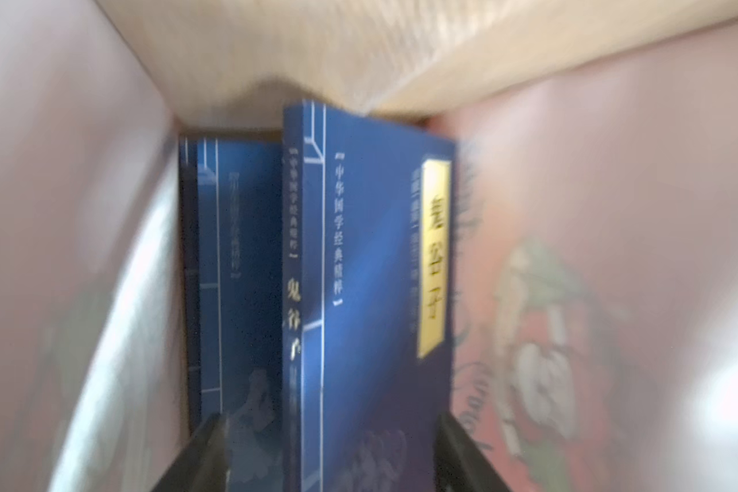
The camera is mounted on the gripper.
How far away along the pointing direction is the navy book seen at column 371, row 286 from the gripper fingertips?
Roughly 2.1 in.
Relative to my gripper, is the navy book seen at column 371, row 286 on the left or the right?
I'd say right.
